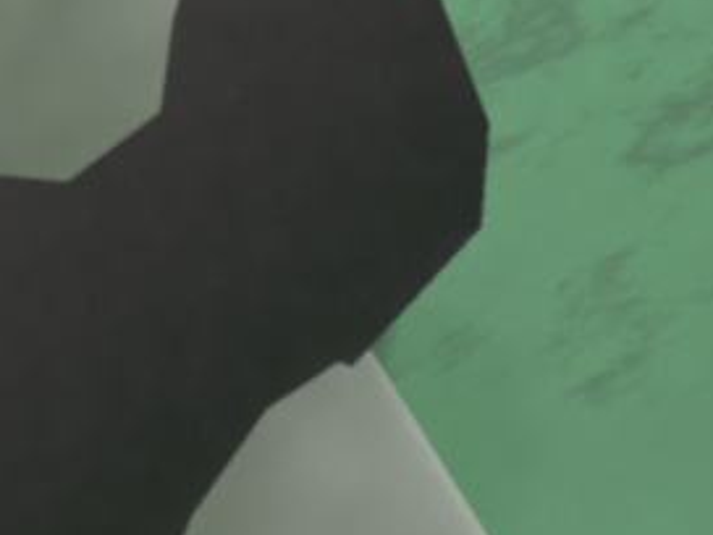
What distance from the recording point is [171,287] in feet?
0.995

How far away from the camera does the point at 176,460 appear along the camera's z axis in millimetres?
308

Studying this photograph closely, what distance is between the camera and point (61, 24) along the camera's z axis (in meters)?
0.290

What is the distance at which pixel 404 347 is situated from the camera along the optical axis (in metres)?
0.621

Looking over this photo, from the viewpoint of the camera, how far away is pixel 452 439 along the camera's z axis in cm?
56.9

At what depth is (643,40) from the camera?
70.6 centimetres
